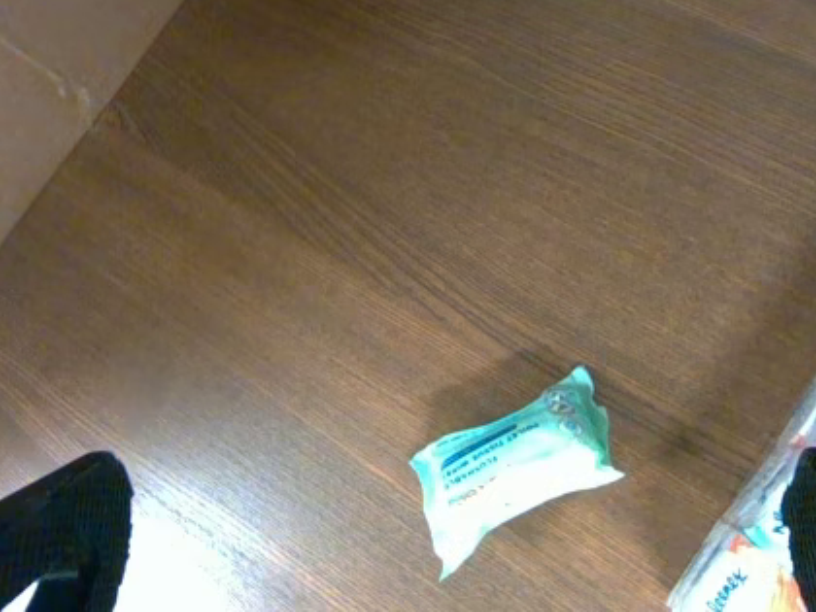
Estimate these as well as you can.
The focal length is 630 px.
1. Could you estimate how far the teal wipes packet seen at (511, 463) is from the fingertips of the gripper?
approximately 253 mm
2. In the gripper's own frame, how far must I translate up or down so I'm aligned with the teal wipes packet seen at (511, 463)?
down 172 mm
